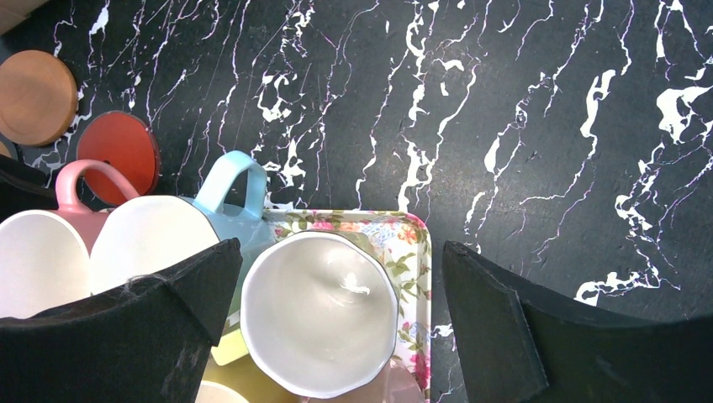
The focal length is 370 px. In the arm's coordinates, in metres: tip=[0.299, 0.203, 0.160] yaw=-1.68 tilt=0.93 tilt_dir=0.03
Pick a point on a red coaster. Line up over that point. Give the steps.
Red coaster: at (117, 142)
Going straight down, the gripper lands at: (352, 243)
Offset right in the image ~ -0.238 m
Offset up in the image ~ 0.086 m
Image right, in the arm's axes = (cos(yaw), sin(yaw)) = (cos(-1.68), sin(-1.68)) = (-0.109, -0.994)
Image up, in the arm's axes = (-sin(yaw), cos(yaw)) = (0.994, -0.109)
Move = offset right * image right + offset up * image up = -0.238 * (-0.109, -0.994) + 0.086 * (0.994, -0.109) = (0.111, 0.227) m
Target = tip + move = (0.299, 0.203) + (0.111, 0.227) = (0.410, 0.430) m
Length of the move = sqrt(0.111**2 + 0.227**2) = 0.253 m
Lined up before the move (within 0.02 m)? 0.253 >= 0.02, so no
